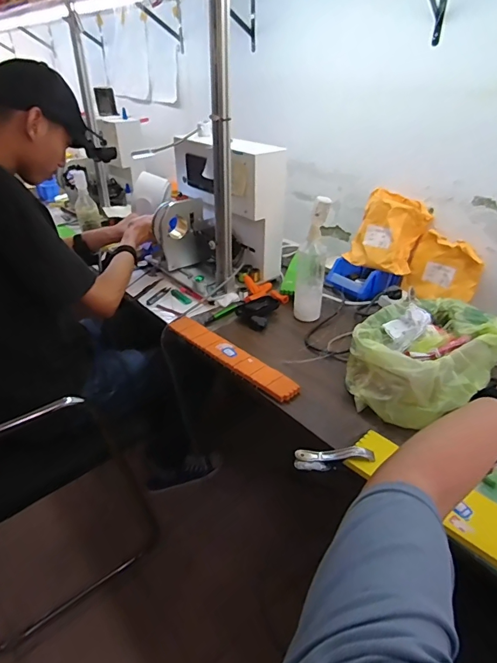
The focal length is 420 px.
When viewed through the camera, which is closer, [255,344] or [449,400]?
[449,400]

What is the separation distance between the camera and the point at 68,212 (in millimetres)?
1670

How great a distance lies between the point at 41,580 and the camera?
3.916ft

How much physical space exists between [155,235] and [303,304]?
0.427 meters

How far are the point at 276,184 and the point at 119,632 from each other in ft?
3.715

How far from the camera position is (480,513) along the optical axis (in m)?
0.538

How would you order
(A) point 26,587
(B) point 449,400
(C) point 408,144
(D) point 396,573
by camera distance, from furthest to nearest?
(A) point 26,587, (C) point 408,144, (B) point 449,400, (D) point 396,573

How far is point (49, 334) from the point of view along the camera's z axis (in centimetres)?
86.0

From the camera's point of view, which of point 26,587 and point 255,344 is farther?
point 26,587

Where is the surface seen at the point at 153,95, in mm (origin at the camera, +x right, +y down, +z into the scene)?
(-395, -981, 1741)

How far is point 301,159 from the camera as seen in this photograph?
123.2cm

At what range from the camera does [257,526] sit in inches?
48.95

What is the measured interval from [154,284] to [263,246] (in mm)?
314

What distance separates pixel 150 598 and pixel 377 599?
104.8cm

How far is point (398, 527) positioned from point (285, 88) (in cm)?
123.1

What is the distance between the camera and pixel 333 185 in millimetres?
1192

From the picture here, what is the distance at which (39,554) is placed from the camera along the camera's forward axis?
1.223 m

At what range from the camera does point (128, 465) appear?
101.2 centimetres

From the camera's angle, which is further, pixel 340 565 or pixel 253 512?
pixel 253 512

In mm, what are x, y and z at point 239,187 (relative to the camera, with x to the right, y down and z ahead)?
(-22, -337, 980)

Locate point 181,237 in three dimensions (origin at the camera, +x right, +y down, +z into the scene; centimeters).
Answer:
(-17.7, -25.0, 111.6)

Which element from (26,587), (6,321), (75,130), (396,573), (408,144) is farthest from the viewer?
(26,587)

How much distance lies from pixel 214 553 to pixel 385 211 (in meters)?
1.023
